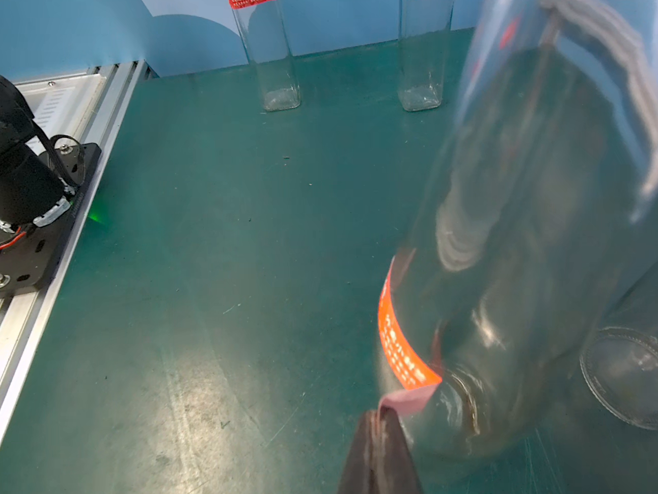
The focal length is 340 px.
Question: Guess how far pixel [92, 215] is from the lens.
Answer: approximately 42.3 cm

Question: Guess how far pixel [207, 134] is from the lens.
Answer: approximately 48.8 cm

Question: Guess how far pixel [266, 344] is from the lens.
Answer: approximately 30.0 cm

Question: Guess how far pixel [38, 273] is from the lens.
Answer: approximately 36.8 cm

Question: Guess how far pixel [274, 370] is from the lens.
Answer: approximately 28.7 cm

